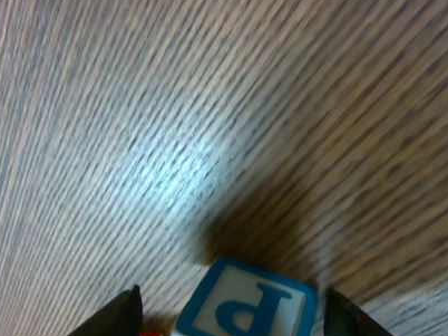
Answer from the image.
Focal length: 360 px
Operator: depth from camera for the blue-lettered cube located at (x=247, y=317)
(in cm)
Robot: about 8.4 centimeters
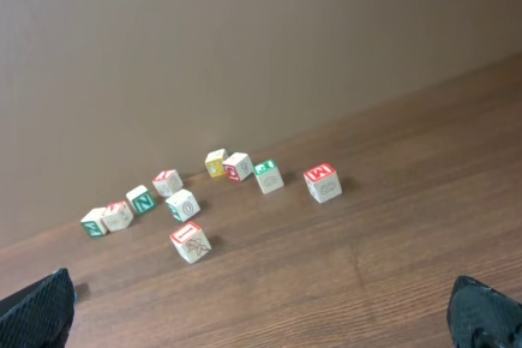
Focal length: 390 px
Operator: depth from camera for the blue-lettered cube located at (x=267, y=169)
(in cm)
Robot: about 51.0 centimeters
